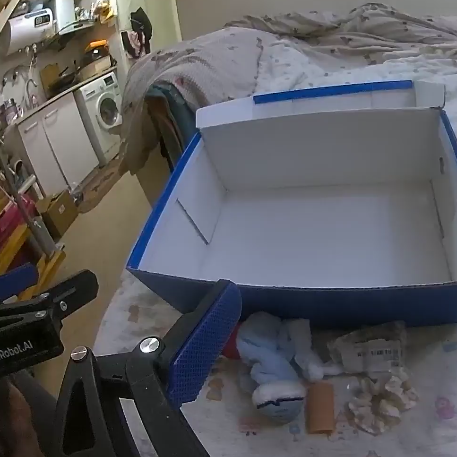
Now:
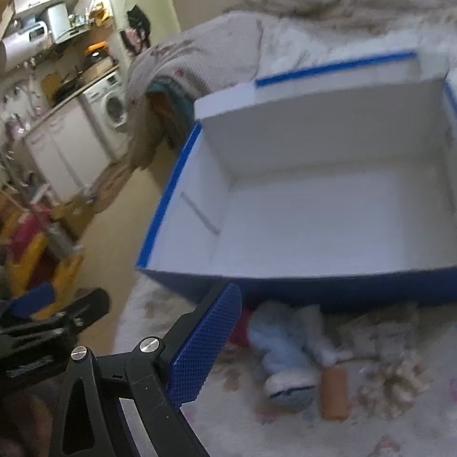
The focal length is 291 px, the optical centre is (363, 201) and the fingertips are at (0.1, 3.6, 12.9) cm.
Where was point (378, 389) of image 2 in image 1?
[365, 405]
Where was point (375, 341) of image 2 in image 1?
[363, 358]
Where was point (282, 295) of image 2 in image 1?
[274, 306]
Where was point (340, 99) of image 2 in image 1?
[341, 121]
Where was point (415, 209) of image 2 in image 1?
[406, 232]
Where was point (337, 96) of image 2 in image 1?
[338, 117]
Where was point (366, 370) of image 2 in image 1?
[353, 386]
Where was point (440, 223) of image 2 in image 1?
[430, 247]
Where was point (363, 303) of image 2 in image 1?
[352, 320]
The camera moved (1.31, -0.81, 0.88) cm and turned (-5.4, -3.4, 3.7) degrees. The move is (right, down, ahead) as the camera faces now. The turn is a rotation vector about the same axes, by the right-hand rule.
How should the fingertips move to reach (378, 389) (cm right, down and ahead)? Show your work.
In image 1: (365, 405)
Lens distortion: too large to triangulate
Estimated depth ≈ 22.7 cm
Right of the camera ≈ 1.3 cm
Down from the camera ≈ 17.3 cm
Offset = (right, down, depth) - fingertips = (1.3, 17.3, 22.7) - (0.1, 3.6, 12.9) = (1.2, 13.7, 9.8) cm
Between the fingers? no
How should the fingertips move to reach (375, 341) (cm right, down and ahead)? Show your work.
In image 1: (363, 358)
Lens distortion: too large to triangulate
Estimated depth ≈ 25.1 cm
Right of the camera ≈ 1.1 cm
Down from the camera ≈ 13.3 cm
Offset = (right, down, depth) - fingertips = (1.1, 13.3, 25.1) - (0.1, 3.6, 12.9) = (1.0, 9.7, 12.2) cm
Between the fingers? no
